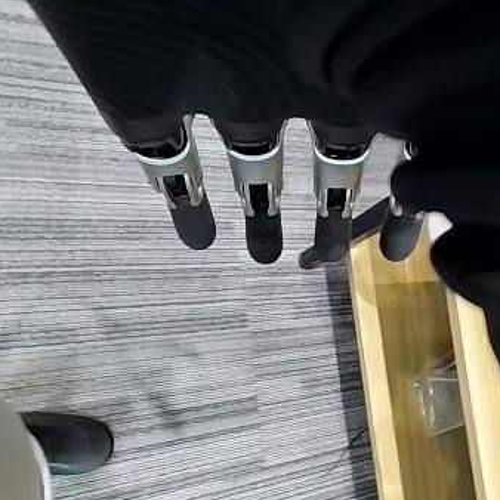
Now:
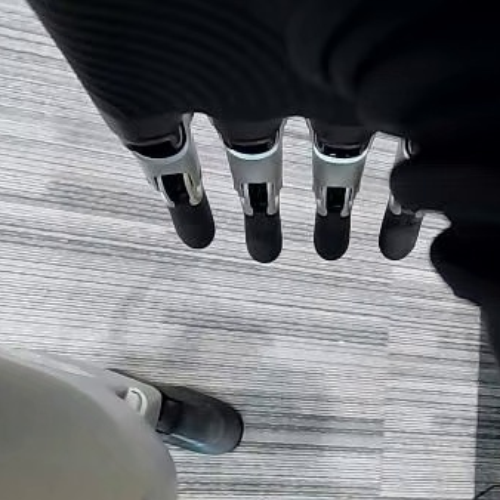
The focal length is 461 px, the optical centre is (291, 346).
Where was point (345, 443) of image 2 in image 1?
[223, 426]
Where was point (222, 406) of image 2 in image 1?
[85, 421]
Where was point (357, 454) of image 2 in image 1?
[235, 434]
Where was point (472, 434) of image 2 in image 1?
[338, 389]
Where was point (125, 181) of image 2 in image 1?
out of view
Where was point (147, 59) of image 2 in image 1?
on the gripper
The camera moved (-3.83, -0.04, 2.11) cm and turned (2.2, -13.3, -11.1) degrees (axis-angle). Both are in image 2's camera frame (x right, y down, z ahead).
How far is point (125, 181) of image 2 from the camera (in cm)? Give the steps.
In image 1: out of view, so can't triangulate
Estimated depth ≈ 53.3 cm
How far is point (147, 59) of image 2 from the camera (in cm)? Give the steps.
In image 1: it moves with the camera, so can't triangulate
Estimated depth ≈ 7.6 cm
